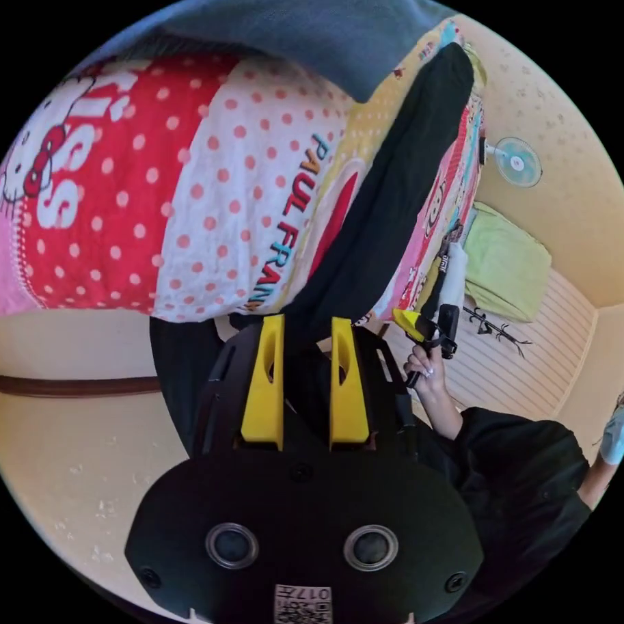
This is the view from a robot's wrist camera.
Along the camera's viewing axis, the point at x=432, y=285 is 0.64 meters out.
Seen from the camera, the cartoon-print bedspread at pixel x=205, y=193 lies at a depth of 0.08 meters.
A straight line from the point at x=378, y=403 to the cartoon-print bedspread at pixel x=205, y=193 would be 0.13 meters long.
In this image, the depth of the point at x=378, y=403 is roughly 0.07 meters.
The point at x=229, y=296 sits 0.13 meters from the camera.
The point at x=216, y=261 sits 0.11 meters from the camera.
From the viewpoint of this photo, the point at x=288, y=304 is 0.19 meters away.
